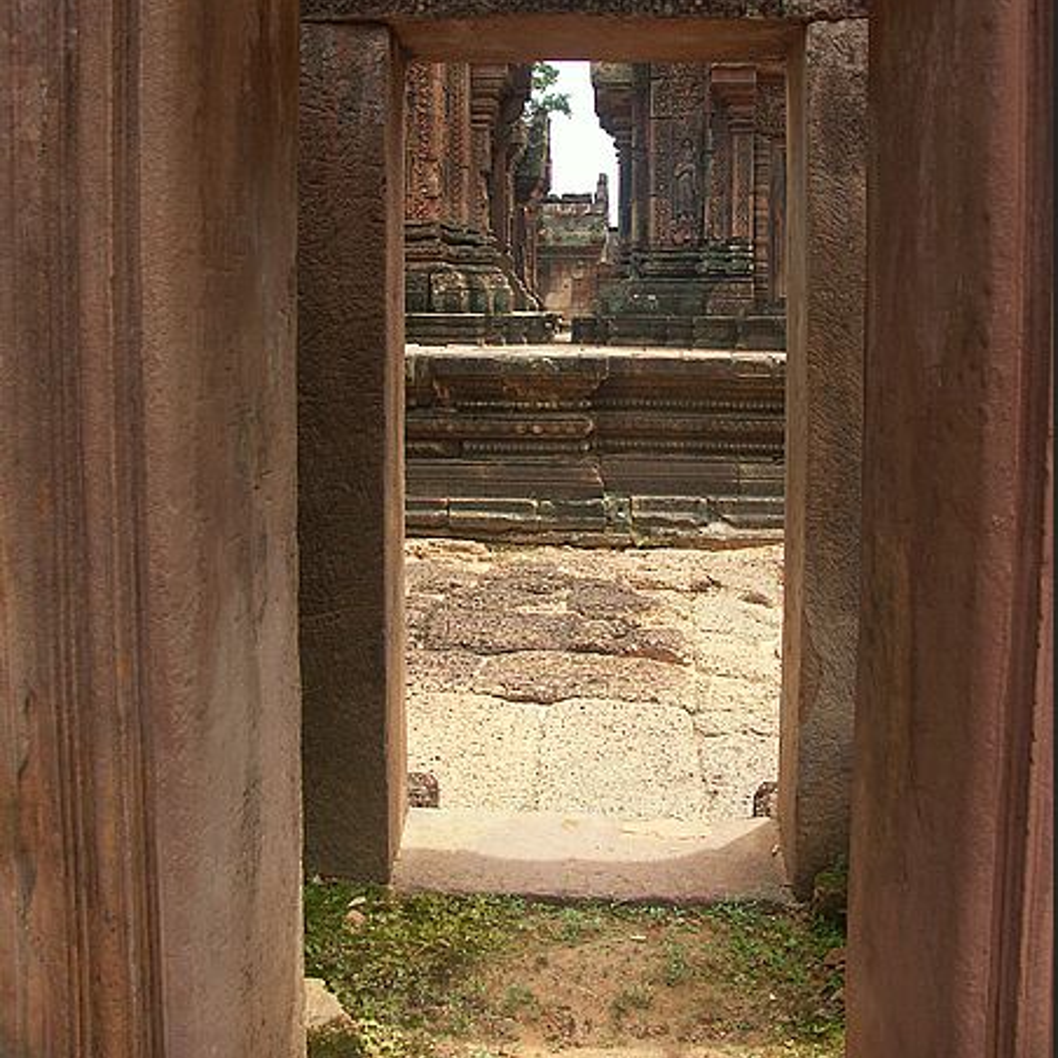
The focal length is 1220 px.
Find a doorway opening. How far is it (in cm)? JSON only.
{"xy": [600, 481], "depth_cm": 269.6}
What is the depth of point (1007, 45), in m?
0.618
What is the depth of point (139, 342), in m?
0.630
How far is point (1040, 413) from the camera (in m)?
0.621
